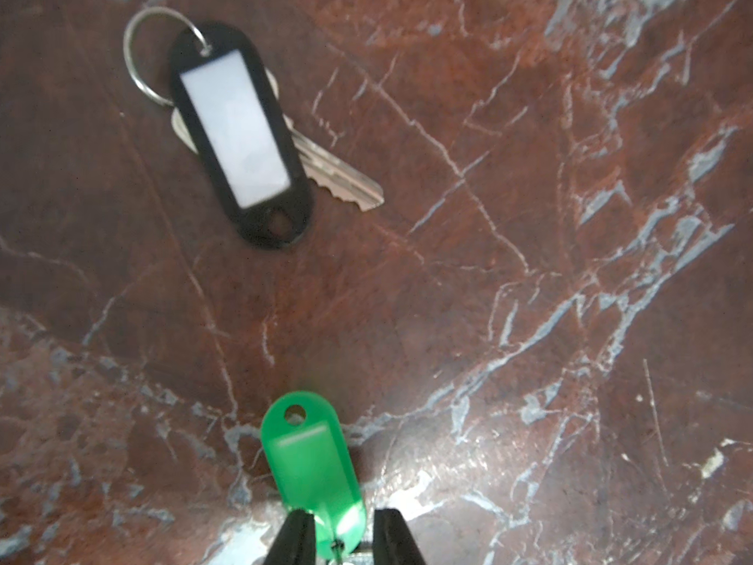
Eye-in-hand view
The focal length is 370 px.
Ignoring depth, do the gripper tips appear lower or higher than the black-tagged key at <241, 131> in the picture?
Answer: lower
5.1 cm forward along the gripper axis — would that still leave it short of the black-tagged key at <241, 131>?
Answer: no
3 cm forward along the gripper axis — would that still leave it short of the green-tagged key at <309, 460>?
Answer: no
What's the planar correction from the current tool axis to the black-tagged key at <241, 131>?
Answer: left: 1.0 in, up: 3.4 in
